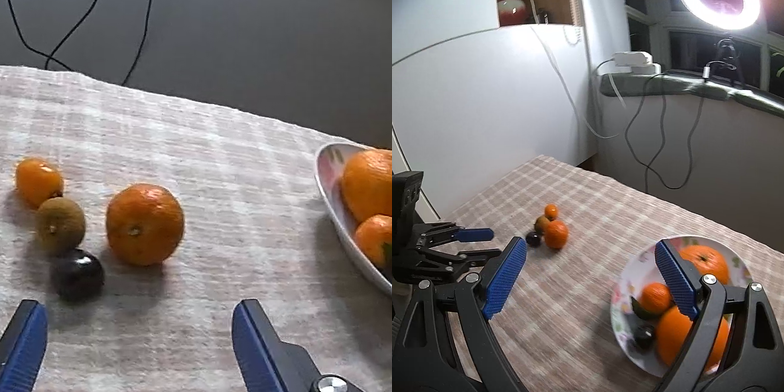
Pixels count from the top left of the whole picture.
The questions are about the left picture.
Is the dark plum at column 77, row 274 small enough across to fit a 4 cm opening?
a) Yes
b) No
a
